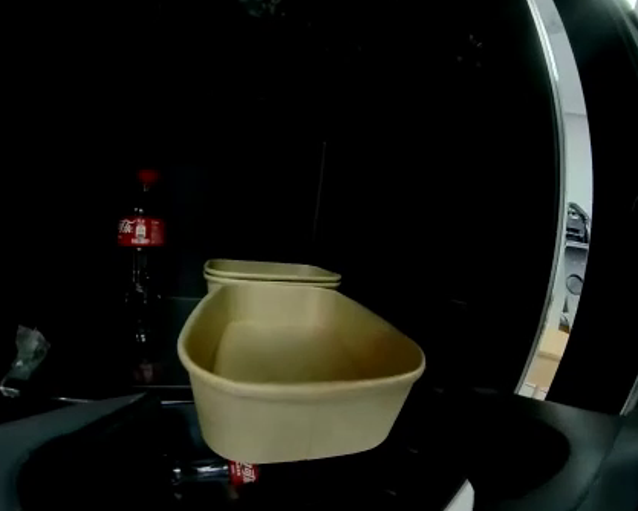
Give me the depth of the point at (150, 170).
1: 6 in 2: 9 in
2: 9 in
For the log: distance between the point at (150, 170) and the point at (354, 318)?
1: 11 in 2: 36 in 3: 20 in 4: 64 in
1: 11 in
Is the point at (285, 297) more than 20 in from where the picture was taken?
1: Yes 2: No
2: No
I need to know: is the point at (138, 265) nearer the camera than the point at (354, 318) is?
1: No 2: Yes
1: No
What is the depth value of the point at (328, 309)?
1: 8 in 2: 5 in
1: 8 in
